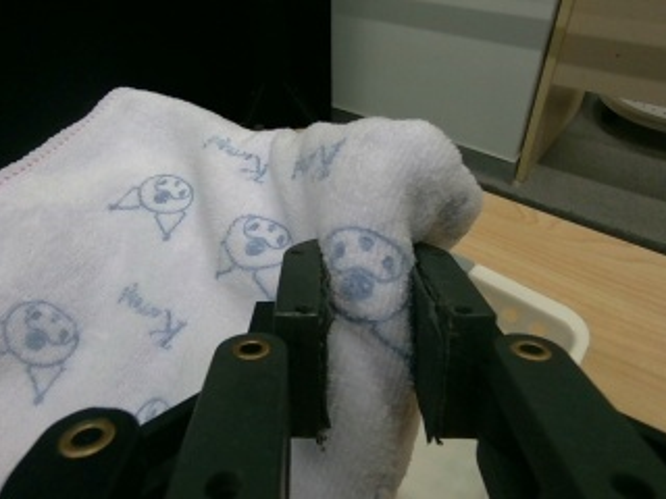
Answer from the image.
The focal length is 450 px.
Find the real distance, not the image one, between the point at (348, 346) and the towel at (367, 271). Use centimeters. Answer: roughly 1.5 centimeters
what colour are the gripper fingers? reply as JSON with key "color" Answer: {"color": "black"}
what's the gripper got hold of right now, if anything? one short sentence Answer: The gripper is holding a white towel with blue cartoon animal drawings on it.
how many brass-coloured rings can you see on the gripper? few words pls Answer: Three brass-coloured rings
